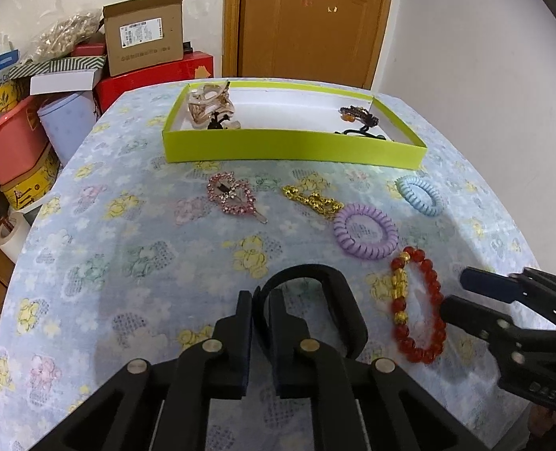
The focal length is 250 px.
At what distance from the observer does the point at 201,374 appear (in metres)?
0.062

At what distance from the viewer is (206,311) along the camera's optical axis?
0.413ft

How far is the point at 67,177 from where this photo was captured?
183mm

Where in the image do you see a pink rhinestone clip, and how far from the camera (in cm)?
(231,197), 18.3 cm

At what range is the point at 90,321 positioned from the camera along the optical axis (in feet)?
0.348

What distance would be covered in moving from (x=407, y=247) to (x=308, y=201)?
8.6 centimetres

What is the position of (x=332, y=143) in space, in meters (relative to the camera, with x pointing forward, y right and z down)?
(0.217, 0.052, -0.076)

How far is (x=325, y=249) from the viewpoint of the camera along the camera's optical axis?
16.4 centimetres

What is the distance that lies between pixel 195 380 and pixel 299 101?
1.147 ft

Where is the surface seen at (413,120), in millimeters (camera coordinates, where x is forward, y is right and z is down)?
(382, 259, -198)

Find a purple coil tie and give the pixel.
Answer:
(344,235)

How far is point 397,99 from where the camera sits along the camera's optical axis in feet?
1.508

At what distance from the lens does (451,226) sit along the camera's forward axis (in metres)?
0.200

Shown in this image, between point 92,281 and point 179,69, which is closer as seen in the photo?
point 92,281

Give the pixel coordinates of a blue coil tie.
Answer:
(422, 207)

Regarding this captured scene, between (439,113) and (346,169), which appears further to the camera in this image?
(439,113)

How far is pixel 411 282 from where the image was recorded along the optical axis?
15.3 cm

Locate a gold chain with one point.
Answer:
[312, 201]

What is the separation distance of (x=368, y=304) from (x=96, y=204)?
0.221m

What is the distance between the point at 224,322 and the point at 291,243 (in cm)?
8.2

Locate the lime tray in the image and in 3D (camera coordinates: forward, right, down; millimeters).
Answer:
[290, 146], at (214, 12, -72)

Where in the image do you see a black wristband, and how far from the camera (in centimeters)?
(338, 299), 12.0 centimeters

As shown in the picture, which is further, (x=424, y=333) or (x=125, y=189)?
(x=125, y=189)
